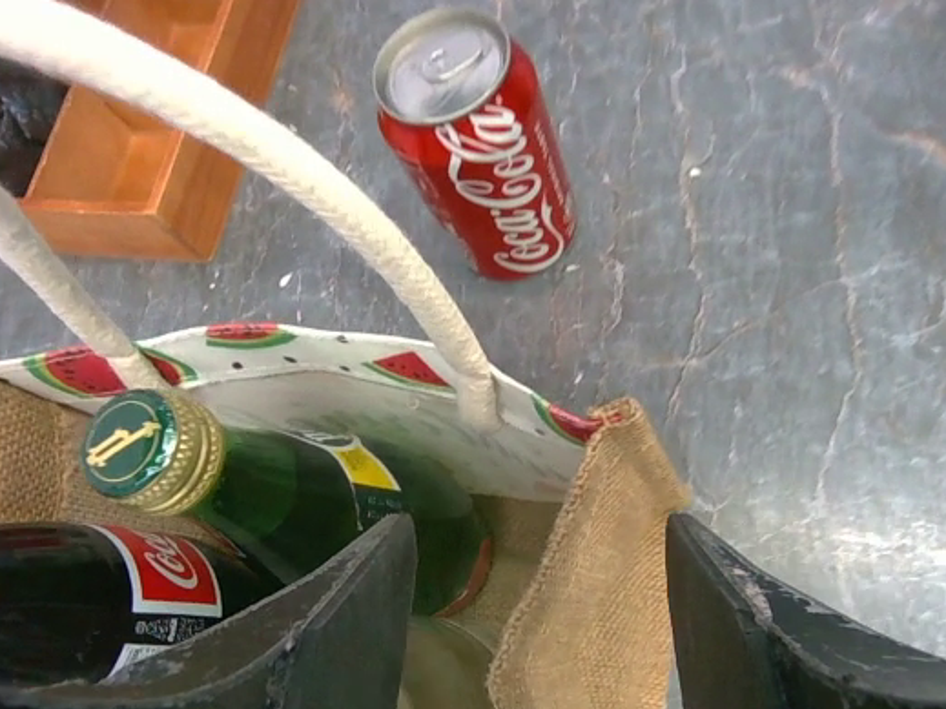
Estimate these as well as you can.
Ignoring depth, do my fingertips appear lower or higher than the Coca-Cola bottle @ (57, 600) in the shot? In the shot, the fingertips appear higher than the Coca-Cola bottle @ (57, 600).
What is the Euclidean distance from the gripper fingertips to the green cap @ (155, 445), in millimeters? Around 85 mm to the green cap @ (155, 445).
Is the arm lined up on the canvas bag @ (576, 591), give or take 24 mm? No.
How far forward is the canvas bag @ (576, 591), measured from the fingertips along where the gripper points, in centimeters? Approx. 0.9 cm.
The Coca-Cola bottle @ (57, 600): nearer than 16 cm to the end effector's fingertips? Yes.
